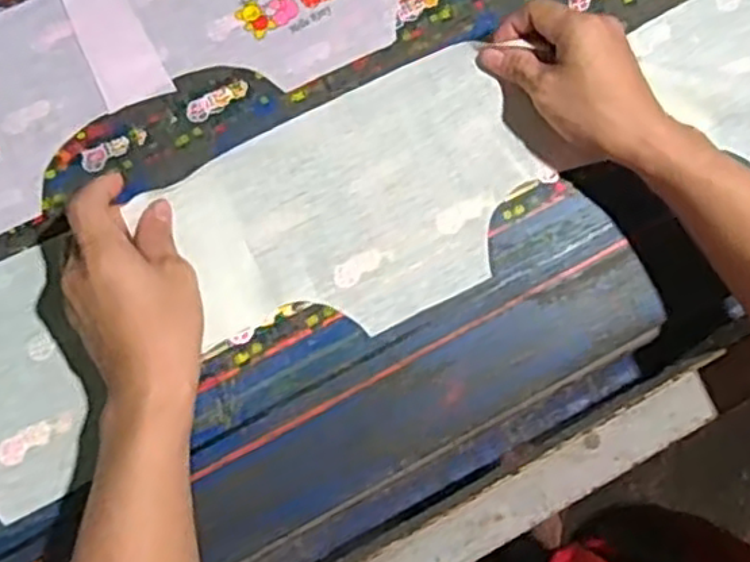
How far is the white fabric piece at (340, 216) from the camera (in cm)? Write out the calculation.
Edges: (204, 312), (554, 139)
Physical size ≈ 25.9 cm
Size in the image = √((554 − 204)² + (312 − 139)²) = 390 px
Focal length ≈ 800 px
Distance from the camera = focal length × physical size ÷ size in the image = 800 × 25.9 ÷ 390 = 53.1 cm
